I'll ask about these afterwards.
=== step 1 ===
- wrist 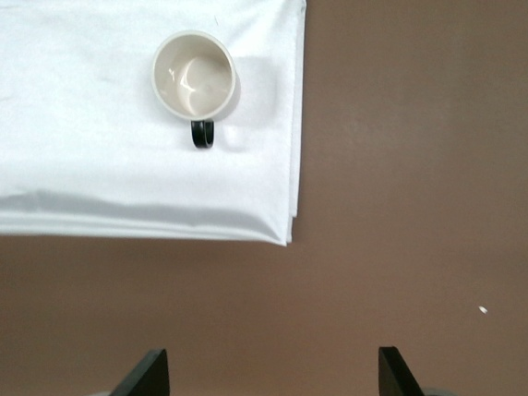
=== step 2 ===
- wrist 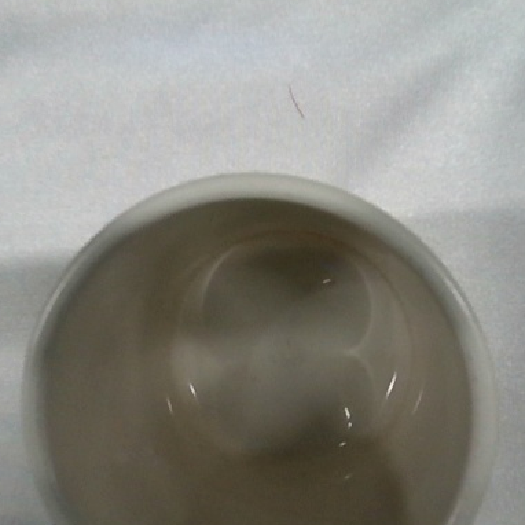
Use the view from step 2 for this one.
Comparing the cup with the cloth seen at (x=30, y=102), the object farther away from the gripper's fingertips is the cloth.
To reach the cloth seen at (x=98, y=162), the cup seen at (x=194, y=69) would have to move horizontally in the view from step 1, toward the left.
